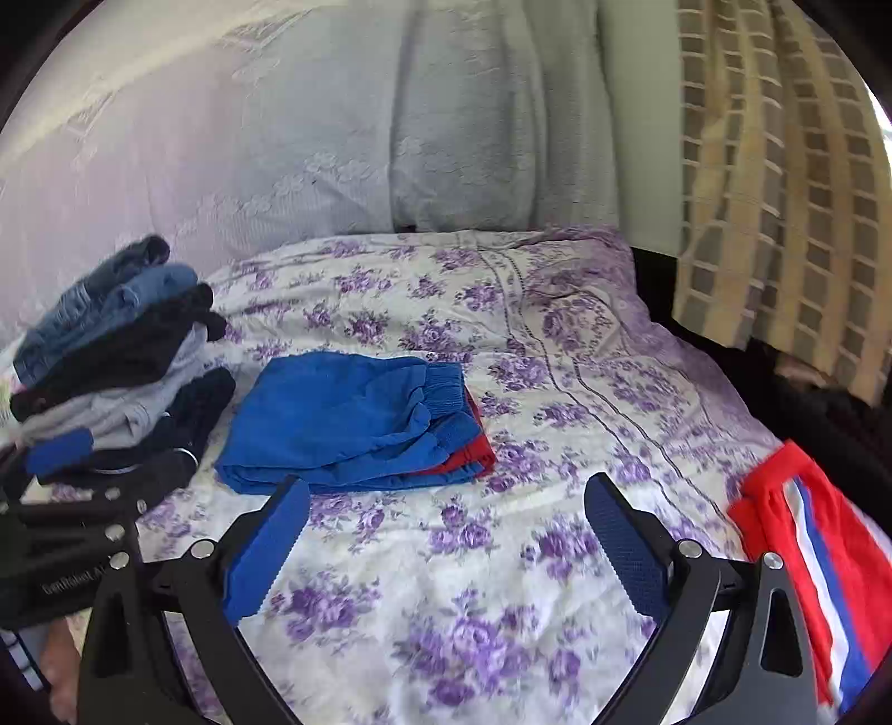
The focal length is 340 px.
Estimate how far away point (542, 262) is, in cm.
47.6
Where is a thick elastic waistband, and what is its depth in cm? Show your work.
Location: (446, 391)
Edge pixels: (423, 391), (463, 389)
Size in pixels = sqrt((463 - 423)**2 + (391 - 389)**2) = 40 px
Actual size ~ 3.1 cm
Depth = focal length * actual size / size in pixels = 340 * 3.1 / 40 = 26.4 cm
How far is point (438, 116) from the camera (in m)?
0.442
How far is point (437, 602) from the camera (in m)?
0.165
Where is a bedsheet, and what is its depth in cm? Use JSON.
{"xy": [502, 558], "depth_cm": 19.2}
